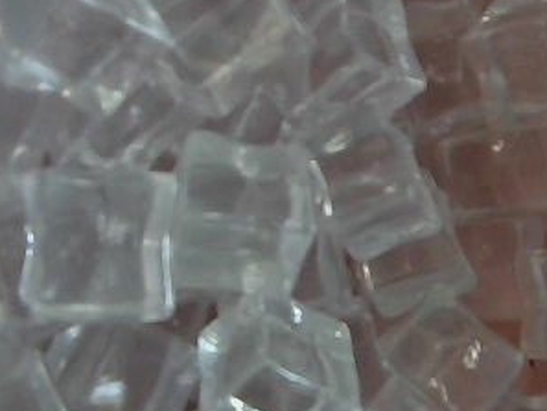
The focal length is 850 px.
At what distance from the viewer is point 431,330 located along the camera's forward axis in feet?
0.588

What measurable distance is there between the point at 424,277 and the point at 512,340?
0.095 feet

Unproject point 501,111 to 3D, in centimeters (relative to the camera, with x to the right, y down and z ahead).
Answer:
(4.9, -2.0, 17.8)

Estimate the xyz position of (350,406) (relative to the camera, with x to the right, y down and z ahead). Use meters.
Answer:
(0.015, 0.038, 0.163)

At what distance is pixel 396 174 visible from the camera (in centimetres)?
17.1

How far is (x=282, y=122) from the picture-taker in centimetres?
16.5

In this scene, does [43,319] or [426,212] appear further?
[426,212]

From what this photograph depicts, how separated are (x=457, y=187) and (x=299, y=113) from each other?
1.86 inches

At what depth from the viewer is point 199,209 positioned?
0.509 ft

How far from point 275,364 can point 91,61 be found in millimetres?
62

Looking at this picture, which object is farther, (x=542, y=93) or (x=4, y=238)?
(x=542, y=93)

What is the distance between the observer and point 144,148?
0.157 meters

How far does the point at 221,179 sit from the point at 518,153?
2.75 inches

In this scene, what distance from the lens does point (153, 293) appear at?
151mm

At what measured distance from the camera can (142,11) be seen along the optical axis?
147 millimetres

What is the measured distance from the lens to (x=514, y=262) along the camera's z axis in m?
0.190

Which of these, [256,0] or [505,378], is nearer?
[256,0]

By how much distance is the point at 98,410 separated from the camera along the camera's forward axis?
0.524ft

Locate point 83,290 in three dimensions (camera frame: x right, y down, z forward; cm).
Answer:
(-3.2, 1.4, 14.9)

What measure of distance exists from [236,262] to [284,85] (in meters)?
0.035
